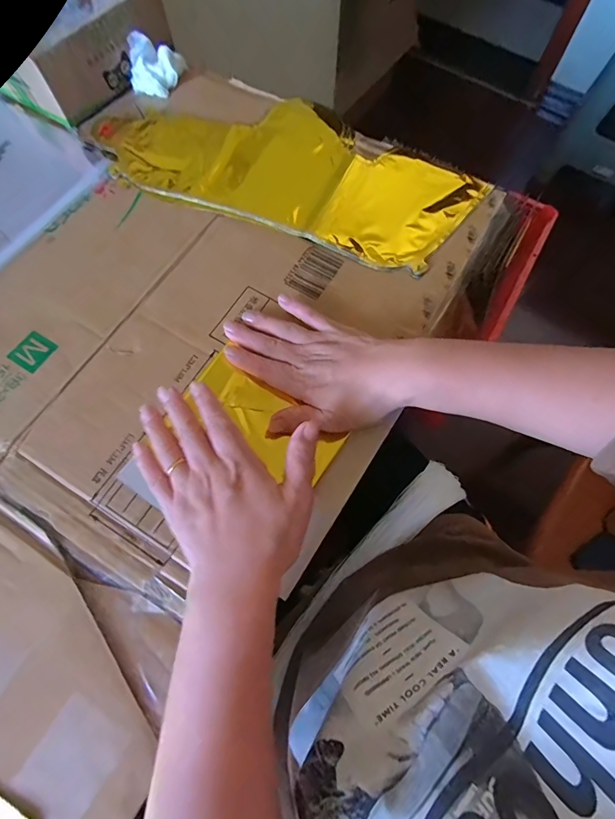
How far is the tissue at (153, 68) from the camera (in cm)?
48.2
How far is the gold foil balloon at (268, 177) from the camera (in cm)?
45.0
